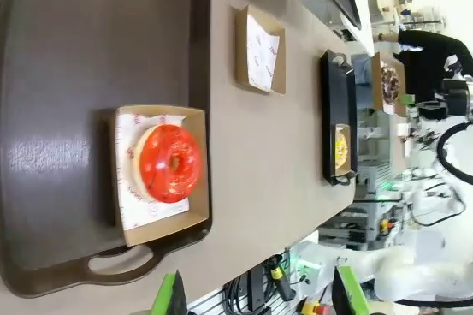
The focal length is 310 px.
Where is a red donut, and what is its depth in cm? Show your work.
Position in the image: (168, 163)
Edges: (170, 124), (170, 203)
Apparent size = 203 - 124 = 79 px
Physical size ≈ 9.1 cm
Distance from the camera = focal length × physical size / apparent size = 310 × 9.1 / 79 = 35.7 cm
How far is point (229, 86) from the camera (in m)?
0.488
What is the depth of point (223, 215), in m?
0.491
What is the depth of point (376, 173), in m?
2.549
